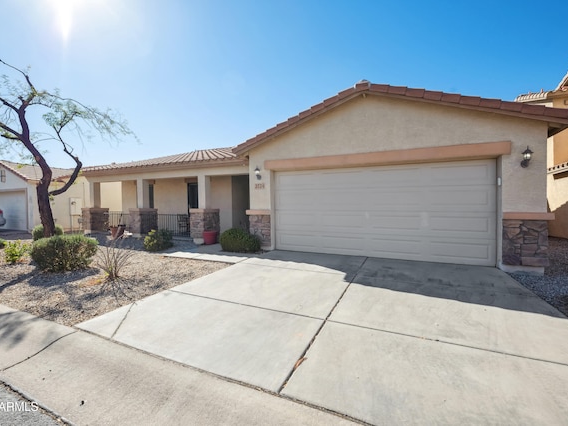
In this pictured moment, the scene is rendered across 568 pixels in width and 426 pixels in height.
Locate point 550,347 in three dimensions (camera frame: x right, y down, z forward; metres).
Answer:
(3.15, 1.59, 3.17)

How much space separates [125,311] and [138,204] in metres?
9.15

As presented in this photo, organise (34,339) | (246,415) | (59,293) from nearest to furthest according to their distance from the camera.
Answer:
(246,415) → (34,339) → (59,293)

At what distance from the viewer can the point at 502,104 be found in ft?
19.5

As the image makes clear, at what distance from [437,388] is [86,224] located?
55.0 ft

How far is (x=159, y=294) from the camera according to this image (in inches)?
210

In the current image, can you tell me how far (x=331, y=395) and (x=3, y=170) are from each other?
2502cm

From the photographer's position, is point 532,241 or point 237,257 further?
point 237,257

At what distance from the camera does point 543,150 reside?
594 cm

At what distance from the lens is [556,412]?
7.26 feet

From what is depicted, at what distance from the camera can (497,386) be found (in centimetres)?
255

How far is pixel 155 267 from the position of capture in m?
7.46

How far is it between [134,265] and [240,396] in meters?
6.40

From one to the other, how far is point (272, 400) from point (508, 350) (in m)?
2.81

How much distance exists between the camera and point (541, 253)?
6019 mm

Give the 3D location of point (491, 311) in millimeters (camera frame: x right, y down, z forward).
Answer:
(3221, 1526, 4180)

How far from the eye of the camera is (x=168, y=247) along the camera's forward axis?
1020cm

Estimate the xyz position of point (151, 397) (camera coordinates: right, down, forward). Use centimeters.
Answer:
(-123, 172, 255)

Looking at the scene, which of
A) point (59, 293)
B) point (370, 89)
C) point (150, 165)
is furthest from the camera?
point (150, 165)

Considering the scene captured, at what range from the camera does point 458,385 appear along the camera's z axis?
2.57m

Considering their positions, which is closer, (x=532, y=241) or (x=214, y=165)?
(x=532, y=241)

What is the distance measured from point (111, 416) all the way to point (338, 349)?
2.30 metres
